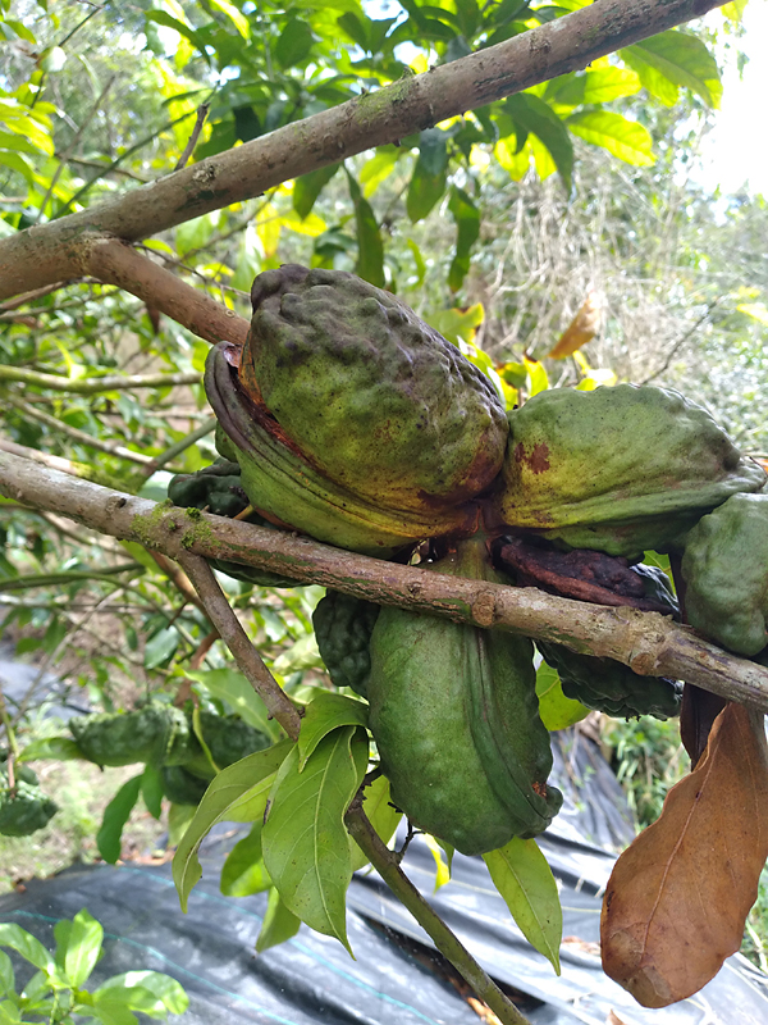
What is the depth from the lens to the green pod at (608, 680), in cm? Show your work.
Edge pixels: (537, 647), (681, 699)
Real size across the line of sight ≈ 5.7 cm
Size in pixels = √((681 − 537)² + (699 − 647)²) = 153 px
Focal length ≈ 870 px
Depth = focal length × real size / size in pixels = 870 × 5.7 / 153 = 32.4 cm
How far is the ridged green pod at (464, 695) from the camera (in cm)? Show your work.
Edge pixels: (448, 552), (531, 838)
Real size across the line of sight ≈ 10.5 cm
Size in pixels = √((531 − 448)² + (838 − 552)²) = 298 px
Depth = focal length × real size / size in pixels = 870 × 10.5 / 298 = 30.7 cm
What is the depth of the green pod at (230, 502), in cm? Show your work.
Edge pixels: (216, 460), (293, 587)
Real size across the line of sight ≈ 6.1 cm
Size in pixels = √((293 − 216)² + (587 − 460)²) = 149 px
Depth = focal length × real size / size in pixels = 870 × 6.1 / 149 = 35.6 cm
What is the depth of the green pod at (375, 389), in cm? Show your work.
Edge pixels: (252, 285), (489, 484)
Real size across the line of sight ≈ 10.6 cm
Size in pixels = √((489 − 252)² + (484 − 285)²) = 309 px
Depth = focal length × real size / size in pixels = 870 × 10.6 / 309 = 29.8 cm
